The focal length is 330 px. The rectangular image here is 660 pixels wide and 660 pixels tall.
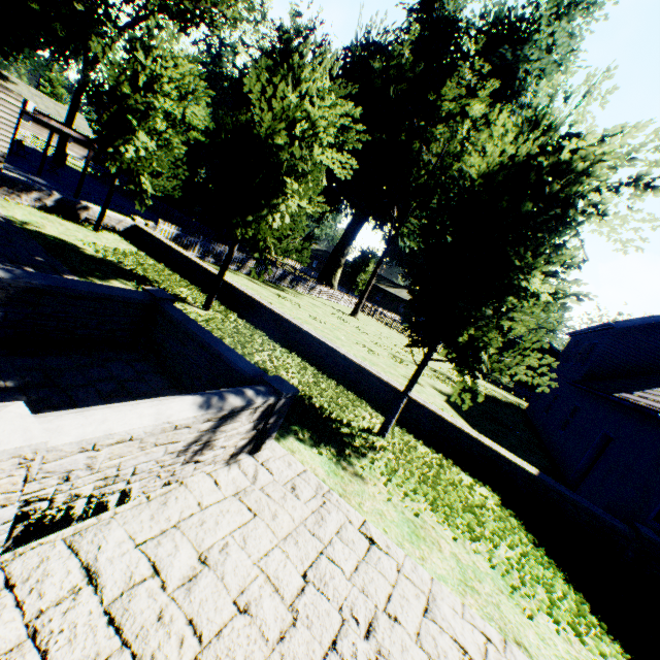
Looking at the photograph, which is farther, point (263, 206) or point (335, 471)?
point (263, 206)

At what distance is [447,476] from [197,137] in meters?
52.9

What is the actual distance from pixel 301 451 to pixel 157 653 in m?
3.29

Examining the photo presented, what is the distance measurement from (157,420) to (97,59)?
1654 inches

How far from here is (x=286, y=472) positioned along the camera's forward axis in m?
4.74

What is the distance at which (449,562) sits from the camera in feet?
15.1

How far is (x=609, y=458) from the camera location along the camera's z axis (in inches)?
393

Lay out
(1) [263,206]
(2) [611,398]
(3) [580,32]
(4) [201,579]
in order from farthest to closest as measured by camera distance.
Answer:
(3) [580,32] → (2) [611,398] → (1) [263,206] → (4) [201,579]

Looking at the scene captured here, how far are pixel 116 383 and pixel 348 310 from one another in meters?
30.1

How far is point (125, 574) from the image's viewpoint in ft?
8.55

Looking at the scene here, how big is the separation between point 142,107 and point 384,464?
512 inches

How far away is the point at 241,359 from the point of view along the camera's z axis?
201 inches

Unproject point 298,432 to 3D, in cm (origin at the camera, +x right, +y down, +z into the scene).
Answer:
(-57, 186, 598)

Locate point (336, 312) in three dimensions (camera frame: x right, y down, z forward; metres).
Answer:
(0.56, -1.42, 27.45)

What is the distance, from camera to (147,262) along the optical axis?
1260cm

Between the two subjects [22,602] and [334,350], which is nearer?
[22,602]

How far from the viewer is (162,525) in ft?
10.3

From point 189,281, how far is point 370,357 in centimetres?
881

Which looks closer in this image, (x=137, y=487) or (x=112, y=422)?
(x=112, y=422)

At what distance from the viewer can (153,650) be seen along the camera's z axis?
2.27 metres

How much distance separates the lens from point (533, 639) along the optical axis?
401 centimetres

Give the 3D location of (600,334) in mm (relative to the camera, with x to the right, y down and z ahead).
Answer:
(15137, 259, 18453)

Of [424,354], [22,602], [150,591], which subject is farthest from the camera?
[424,354]
